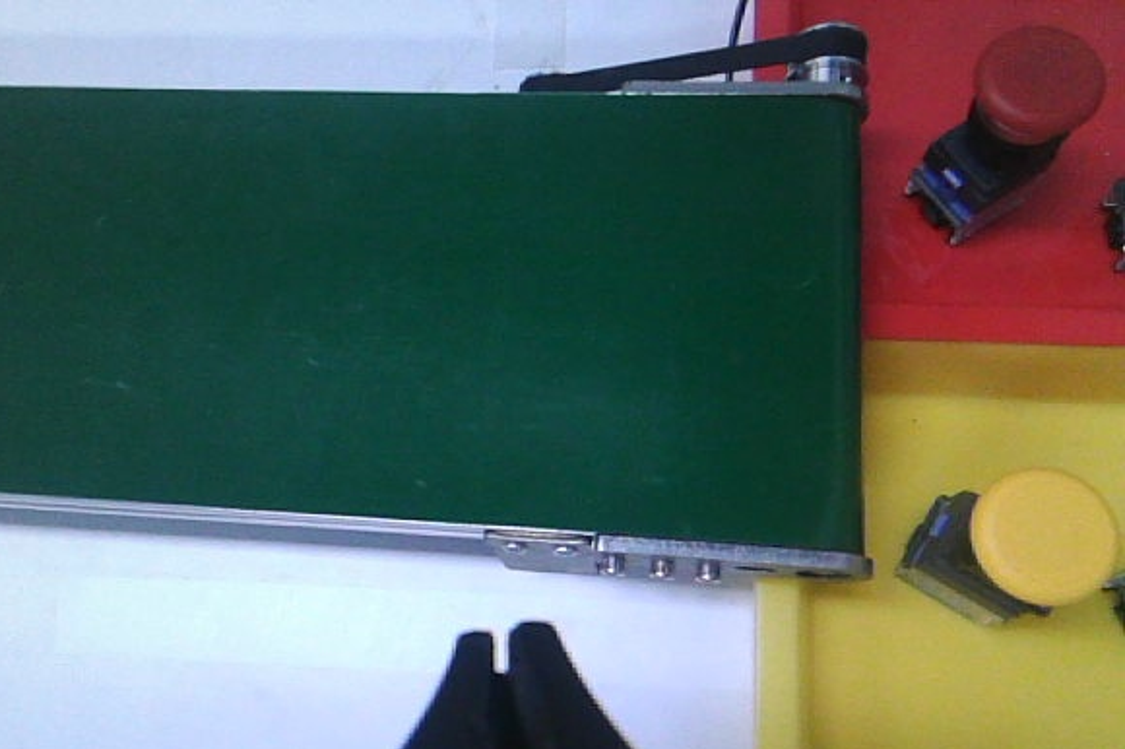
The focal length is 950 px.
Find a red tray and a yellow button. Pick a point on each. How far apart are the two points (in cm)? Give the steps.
Red tray: pixel (1032, 280), depth ≈ 35.9 cm
Yellow button: pixel (1040, 524), depth ≈ 26.3 cm
Difference in the image plane ≈ 9.7 cm
Depth difference = 35.9 - 26.3 = 9.6 cm
Straight-line distance = √(difference in the image plane² + depth difference²) = √(9.7² + 9.6²) = 13.6 cm
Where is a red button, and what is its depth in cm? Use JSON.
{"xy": [1040, 82], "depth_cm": 29.4}
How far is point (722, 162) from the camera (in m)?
0.309
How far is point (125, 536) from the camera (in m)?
0.374
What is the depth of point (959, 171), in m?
0.334
